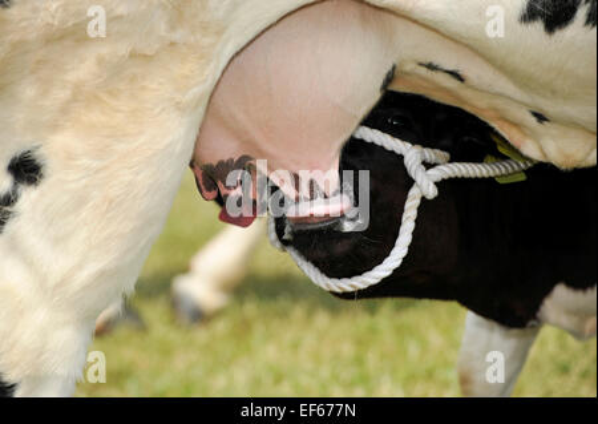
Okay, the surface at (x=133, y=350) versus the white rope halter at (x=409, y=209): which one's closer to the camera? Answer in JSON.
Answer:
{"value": "white rope halter at (x=409, y=209)"}
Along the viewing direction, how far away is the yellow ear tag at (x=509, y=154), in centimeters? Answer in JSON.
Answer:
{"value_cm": 159.2}
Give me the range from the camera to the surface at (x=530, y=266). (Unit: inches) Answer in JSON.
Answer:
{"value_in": 68.0}
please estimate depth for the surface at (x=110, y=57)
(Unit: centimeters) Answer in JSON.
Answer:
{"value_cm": 131.5}
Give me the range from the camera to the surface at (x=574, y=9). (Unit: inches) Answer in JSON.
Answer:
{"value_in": 57.0}
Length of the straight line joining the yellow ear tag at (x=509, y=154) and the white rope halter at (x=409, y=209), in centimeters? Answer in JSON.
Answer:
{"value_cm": 14.8}
